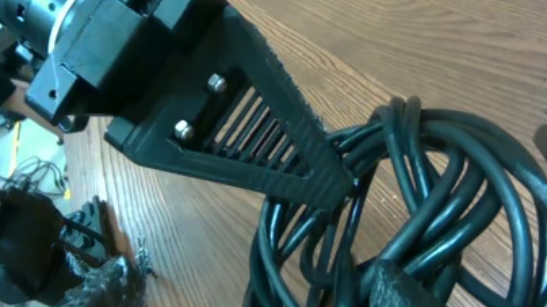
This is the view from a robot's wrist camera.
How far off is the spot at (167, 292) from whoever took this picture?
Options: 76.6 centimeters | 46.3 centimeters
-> 46.3 centimeters
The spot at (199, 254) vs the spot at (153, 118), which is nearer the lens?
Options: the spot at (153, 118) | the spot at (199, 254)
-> the spot at (153, 118)
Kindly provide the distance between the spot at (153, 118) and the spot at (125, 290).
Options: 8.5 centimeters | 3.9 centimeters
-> 8.5 centimeters
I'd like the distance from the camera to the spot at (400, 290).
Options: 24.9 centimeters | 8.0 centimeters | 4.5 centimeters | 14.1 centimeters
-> 8.0 centimeters
